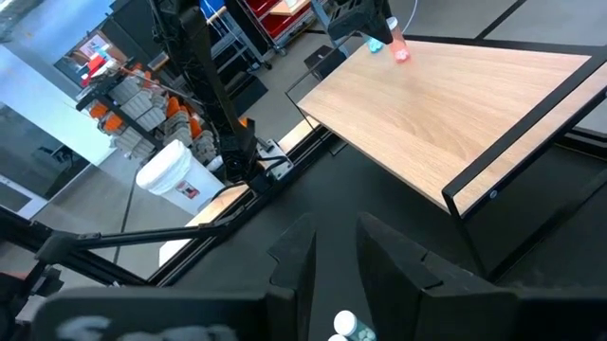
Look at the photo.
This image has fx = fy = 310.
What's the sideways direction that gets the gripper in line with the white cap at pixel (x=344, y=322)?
right
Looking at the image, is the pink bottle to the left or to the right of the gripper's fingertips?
right
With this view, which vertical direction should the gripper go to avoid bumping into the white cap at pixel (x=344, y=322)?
up
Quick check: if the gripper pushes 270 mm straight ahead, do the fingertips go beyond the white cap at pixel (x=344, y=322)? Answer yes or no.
yes
